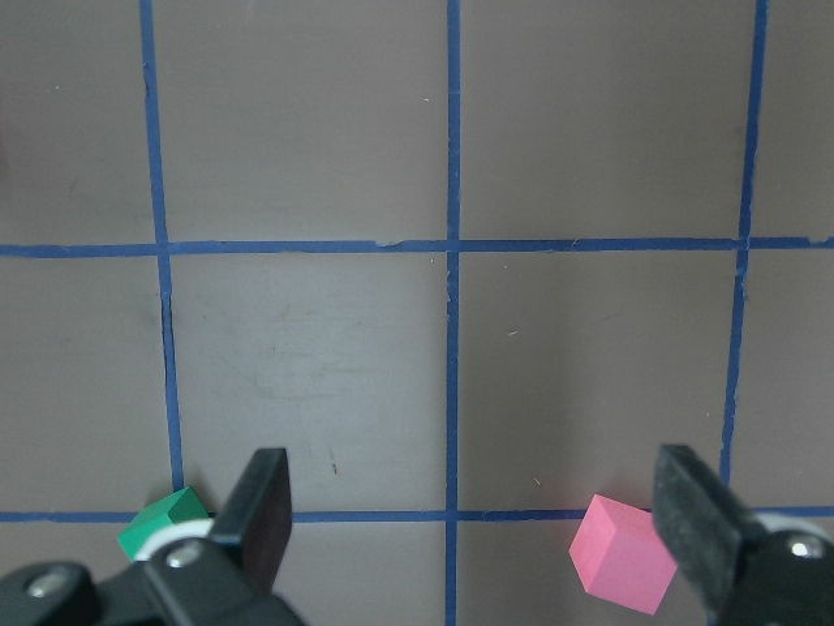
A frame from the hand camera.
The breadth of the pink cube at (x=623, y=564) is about 8 centimeters.
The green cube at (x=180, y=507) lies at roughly 50 centimeters from the camera.
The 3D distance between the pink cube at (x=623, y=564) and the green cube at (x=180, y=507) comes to 36 centimeters.
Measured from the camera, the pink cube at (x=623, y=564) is 47 centimeters away.
